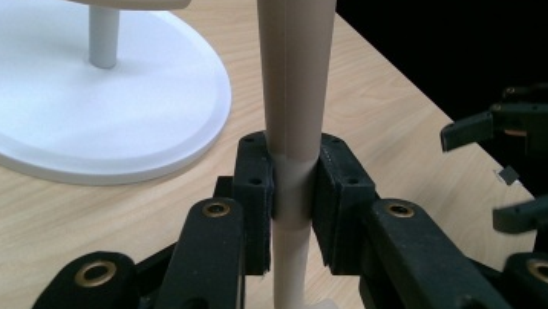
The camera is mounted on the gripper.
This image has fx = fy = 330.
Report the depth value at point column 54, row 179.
19.0cm
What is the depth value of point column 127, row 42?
27.5cm
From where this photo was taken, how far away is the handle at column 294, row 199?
10.1cm
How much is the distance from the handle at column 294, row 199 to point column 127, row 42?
24.2cm
